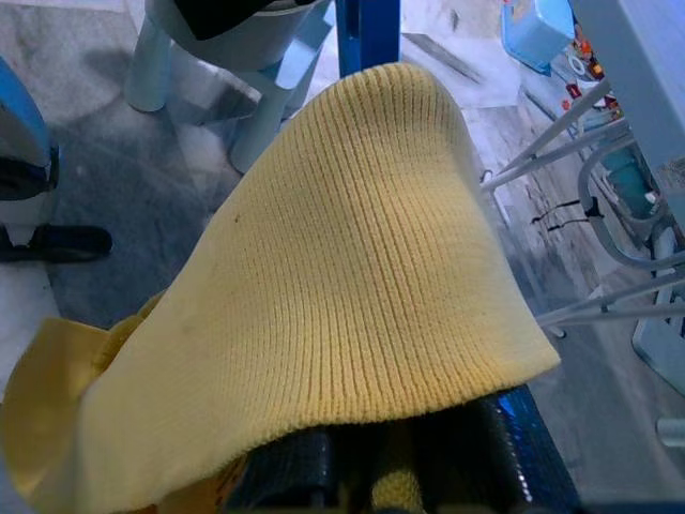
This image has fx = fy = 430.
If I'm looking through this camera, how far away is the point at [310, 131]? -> 0.07 m
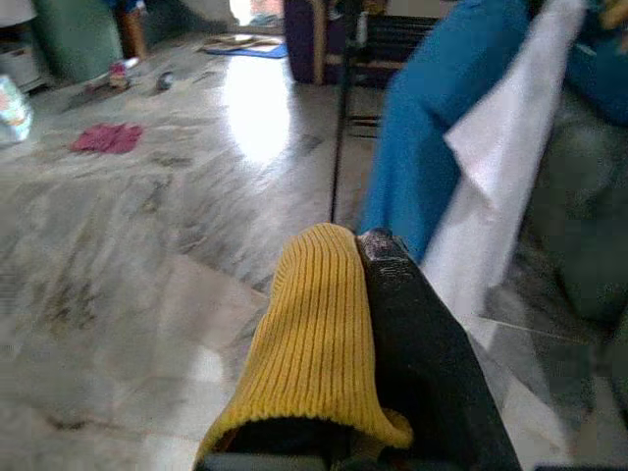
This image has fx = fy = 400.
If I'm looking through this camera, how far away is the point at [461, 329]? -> 0.07 m
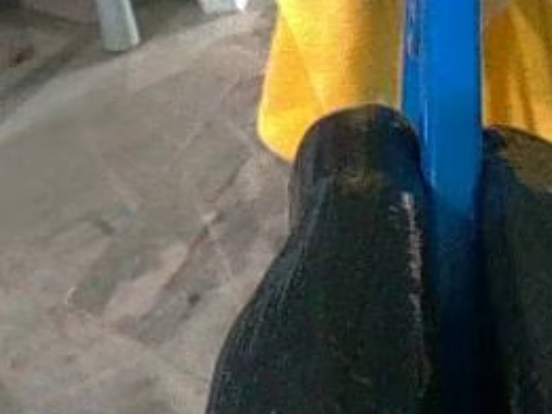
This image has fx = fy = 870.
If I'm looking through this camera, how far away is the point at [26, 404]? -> 1.12 m
